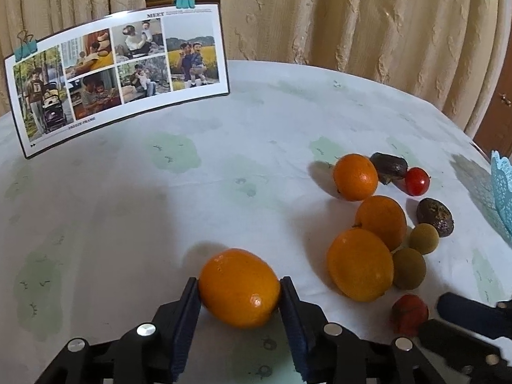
Operator: Sweeping your eyes across the image from right to left, which do you reach first, the dark roundish fruit seen at (x=434, y=212) or the round orange citrus fruit seen at (x=238, y=287)?
Options: the round orange citrus fruit | the dark roundish fruit
Robot: the dark roundish fruit
Operator: If the photo were rotated 180 degrees, would the dark roundish fruit seen at (x=434, y=212) be to the right or left of the round orange citrus fruit seen at (x=238, y=287)?
Options: right | left
Robot: left
Operator: Suppose the wrist-camera picture is spun 180 degrees. Of the dark roundish fruit seen at (x=434, y=212) or the round orange citrus fruit seen at (x=238, y=287), which ends up closer to the image's bottom?
Options: the dark roundish fruit | the round orange citrus fruit
Robot: the dark roundish fruit
